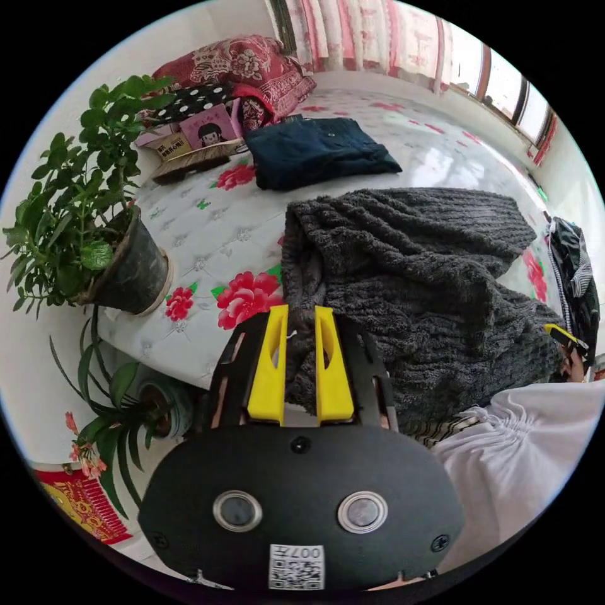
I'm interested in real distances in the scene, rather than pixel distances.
how far away is pixel (194, 214) from pixel (227, 202) -> 9.5 centimeters
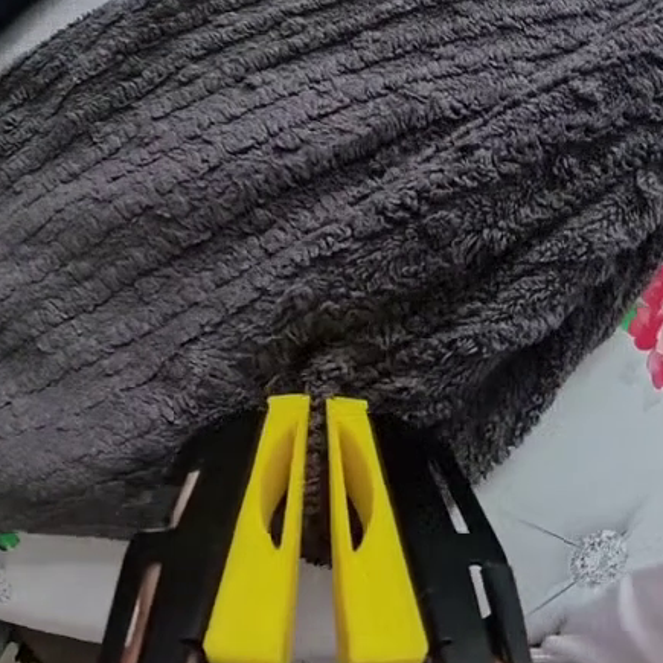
how far away is pixel (249, 73) from pixel (162, 51) -> 4.8 centimeters
